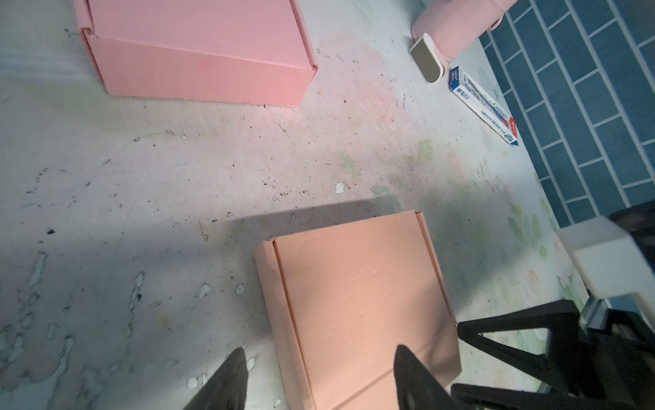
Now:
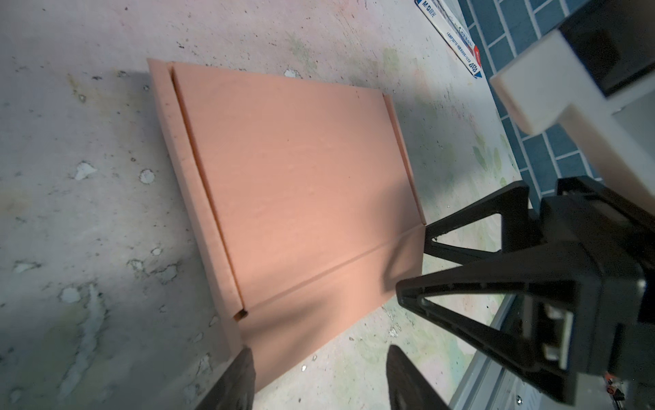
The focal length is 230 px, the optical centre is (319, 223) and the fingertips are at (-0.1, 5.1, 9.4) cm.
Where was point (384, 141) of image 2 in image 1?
[417, 254]
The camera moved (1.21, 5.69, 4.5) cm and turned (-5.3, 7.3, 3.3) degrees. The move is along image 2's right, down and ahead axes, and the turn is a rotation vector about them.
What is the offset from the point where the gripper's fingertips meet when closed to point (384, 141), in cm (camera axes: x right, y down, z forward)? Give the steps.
Match in image 1: (417, 254)
Lens distortion: small, but non-square pixels can throw off triangulation
Depth by eye ≈ 17.2 cm
Right of the camera ≈ 4.9 cm
Down from the camera ≈ -5.7 cm
From the fingertips = (right, down, depth) - fingertips = (4.9, -5.7, 17.2) - (-0.1, 5.1, 9.4) = (5.0, -10.8, 7.8) cm
If I closed now, would that point be between the fingertips? no
